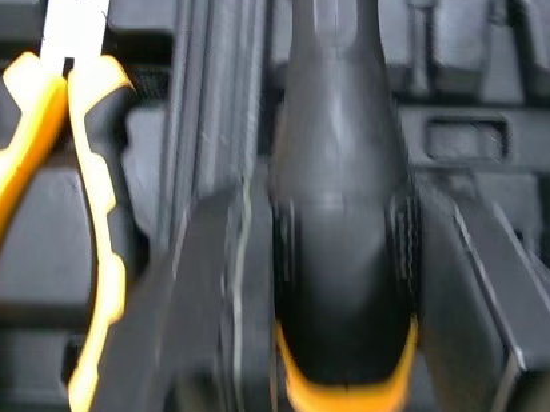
Q1. The spot at (405, 286) or the spot at (422, 54), farther from camera?
A1. The spot at (422, 54)

Q2. The spot at (242, 239): less than 0.04 m from camera? Return a boolean.
A2. False

Q3. Where along the depth axis is the spot at (139, 255), counting from the camera?
A3. 0.136 m

Q4. Give me the depth of the spot at (517, 302).
A4. 0.060 m

Q5. is the spot at (199, 90) closer than 0.1 m to the camera
Return a boolean.
A5. False

Q6. Checking: how far is the spot at (250, 156) from my camera right now?
A6. 0.135 m

